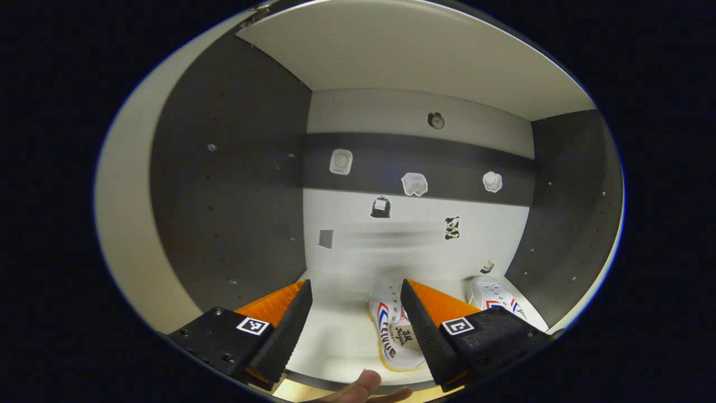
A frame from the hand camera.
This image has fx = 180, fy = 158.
Estimate how far from the lens the point at [280, 210] is. (Unit: cm)
Answer:
24.8 centimetres
Using depth, how far is the point at [296, 132] from the point at [421, 144] in cm?
Answer:
20.3 centimetres
Please tell me the depth of the point at [397, 84] as seen from the camera. (Unit: cm)
Answer:
22.6 centimetres
How far off is the point at [296, 132] from whoever took this picture in cm?
Answer:
25.8 centimetres
So how far away from us is the point at [251, 264] in this picture in cm?
Answer:
18.3 centimetres
closest to cam between the point at [381, 233] and the point at [421, 144]?
Answer:
the point at [421, 144]
How far do you reckon the point at [397, 84] is from the point at [335, 182] in cm?
Answer:
22.0 centimetres
